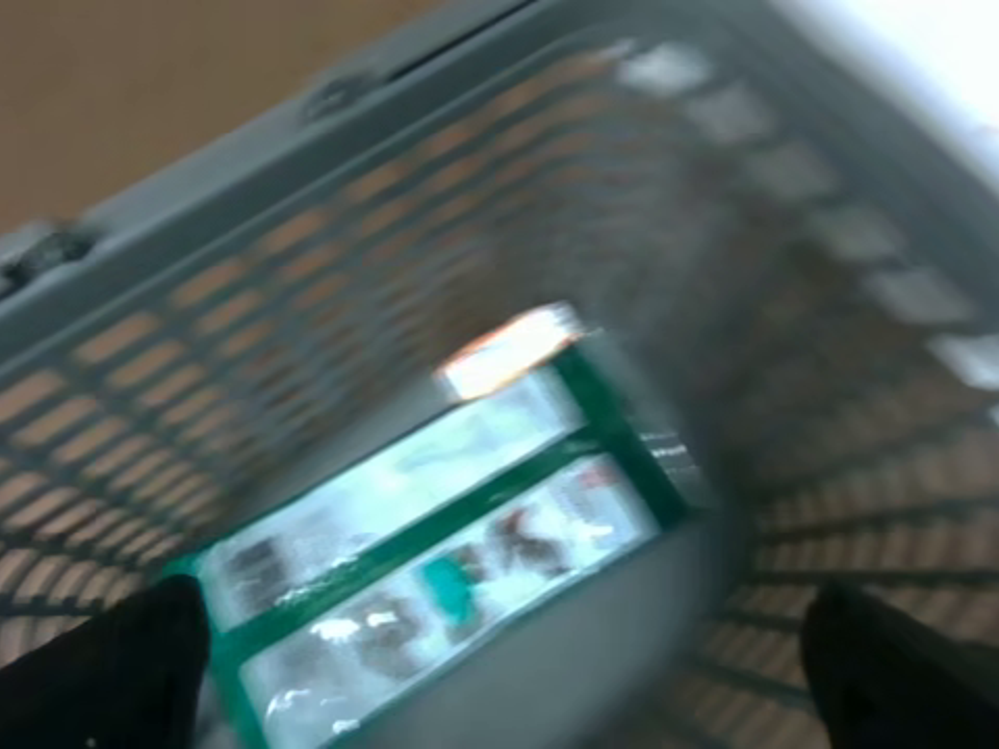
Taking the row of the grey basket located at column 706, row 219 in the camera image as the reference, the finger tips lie below it.
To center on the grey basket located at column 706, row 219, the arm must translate right.
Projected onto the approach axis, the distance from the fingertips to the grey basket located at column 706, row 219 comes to 0.246 meters.
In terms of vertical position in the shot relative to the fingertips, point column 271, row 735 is further down.
